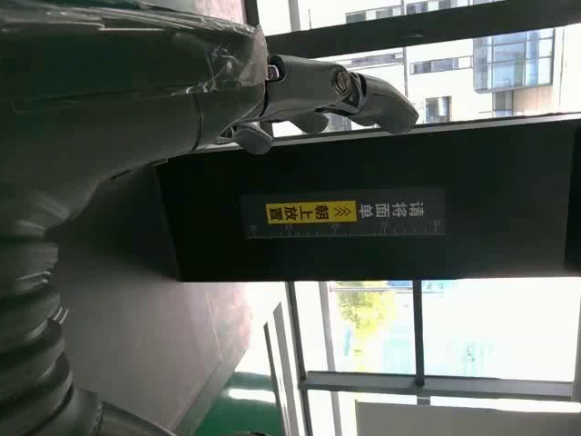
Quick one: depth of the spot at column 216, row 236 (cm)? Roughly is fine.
38 cm.
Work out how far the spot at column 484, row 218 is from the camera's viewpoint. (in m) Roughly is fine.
0.31 m.
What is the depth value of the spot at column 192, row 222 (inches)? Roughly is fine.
15 in.
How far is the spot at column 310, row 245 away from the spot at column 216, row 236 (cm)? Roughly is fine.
9 cm.
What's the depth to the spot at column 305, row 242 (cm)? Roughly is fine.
36 cm.
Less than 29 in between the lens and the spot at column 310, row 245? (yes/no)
Yes.
